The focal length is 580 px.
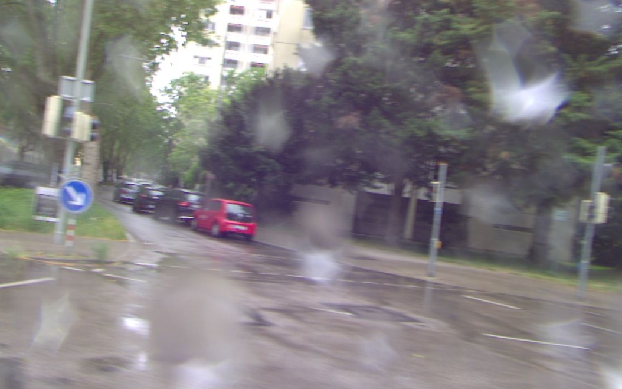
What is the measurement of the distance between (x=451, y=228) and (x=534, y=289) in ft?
66.7

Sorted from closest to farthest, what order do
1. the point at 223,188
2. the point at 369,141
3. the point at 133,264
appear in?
the point at 133,264 < the point at 369,141 < the point at 223,188

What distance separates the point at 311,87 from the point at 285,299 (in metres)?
21.3

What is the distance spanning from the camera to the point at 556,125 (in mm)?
23344

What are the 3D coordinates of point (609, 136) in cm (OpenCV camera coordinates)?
(1120, -208, 2266)

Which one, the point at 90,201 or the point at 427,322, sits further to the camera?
the point at 90,201

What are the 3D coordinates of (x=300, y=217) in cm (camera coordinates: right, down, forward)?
(-75, 143, 3752)

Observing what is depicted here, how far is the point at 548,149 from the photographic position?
72.6ft

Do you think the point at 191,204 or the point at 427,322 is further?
the point at 191,204

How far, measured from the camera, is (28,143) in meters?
10.5

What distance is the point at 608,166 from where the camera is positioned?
57.5 ft

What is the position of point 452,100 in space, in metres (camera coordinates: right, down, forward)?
(5.33, -3.43, 22.47)

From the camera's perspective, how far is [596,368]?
25.1 ft

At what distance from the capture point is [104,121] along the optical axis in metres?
11.1

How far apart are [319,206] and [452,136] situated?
54.4 ft

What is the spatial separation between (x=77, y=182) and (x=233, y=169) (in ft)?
63.2

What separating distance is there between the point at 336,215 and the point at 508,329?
2759 centimetres

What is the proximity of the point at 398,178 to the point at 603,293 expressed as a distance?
11159 mm

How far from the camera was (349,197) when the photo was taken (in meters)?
37.5

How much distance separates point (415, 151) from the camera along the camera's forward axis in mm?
23235

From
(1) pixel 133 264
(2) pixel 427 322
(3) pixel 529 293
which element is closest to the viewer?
(2) pixel 427 322

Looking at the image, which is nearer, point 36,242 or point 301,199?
point 36,242

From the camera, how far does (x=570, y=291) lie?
62.8 feet
